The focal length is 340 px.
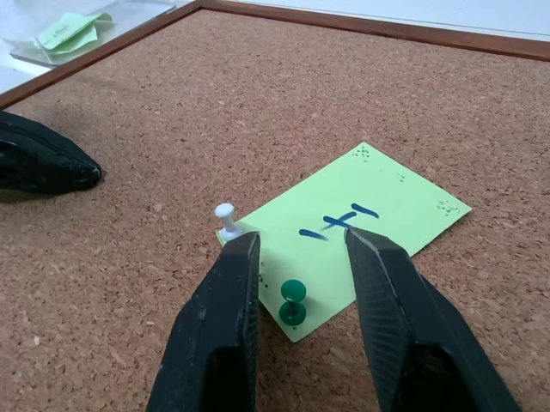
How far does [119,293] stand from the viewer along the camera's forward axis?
4.35 inches

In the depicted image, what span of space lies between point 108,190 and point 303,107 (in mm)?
99

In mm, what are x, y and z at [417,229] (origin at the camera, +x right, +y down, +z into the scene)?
(48, 7, 112)

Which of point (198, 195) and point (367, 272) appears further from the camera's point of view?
point (198, 195)

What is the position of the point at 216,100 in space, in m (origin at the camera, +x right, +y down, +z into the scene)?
(-0.030, -0.059, 0.185)

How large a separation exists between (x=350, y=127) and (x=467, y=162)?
50 millimetres

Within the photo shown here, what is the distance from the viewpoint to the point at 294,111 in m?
0.168

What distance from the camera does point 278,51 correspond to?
21.6 centimetres

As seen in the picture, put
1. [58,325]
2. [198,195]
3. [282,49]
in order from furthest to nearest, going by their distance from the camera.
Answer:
[282,49], [198,195], [58,325]

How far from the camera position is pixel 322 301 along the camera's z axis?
99mm

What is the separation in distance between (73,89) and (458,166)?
8.97 inches

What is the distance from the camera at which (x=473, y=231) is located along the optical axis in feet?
0.358

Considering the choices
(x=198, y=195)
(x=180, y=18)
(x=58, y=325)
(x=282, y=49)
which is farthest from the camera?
(x=180, y=18)

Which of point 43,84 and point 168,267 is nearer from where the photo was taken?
point 168,267

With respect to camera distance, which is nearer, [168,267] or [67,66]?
[168,267]

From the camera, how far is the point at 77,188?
149 mm

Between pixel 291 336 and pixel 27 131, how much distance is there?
0.143m

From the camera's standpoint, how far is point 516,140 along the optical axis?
0.135 metres

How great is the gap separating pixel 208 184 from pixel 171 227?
0.080 ft

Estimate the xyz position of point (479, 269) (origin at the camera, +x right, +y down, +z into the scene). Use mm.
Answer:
(61, 18, 100)

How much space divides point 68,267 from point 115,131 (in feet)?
0.276

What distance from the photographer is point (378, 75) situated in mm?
182

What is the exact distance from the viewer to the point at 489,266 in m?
0.100
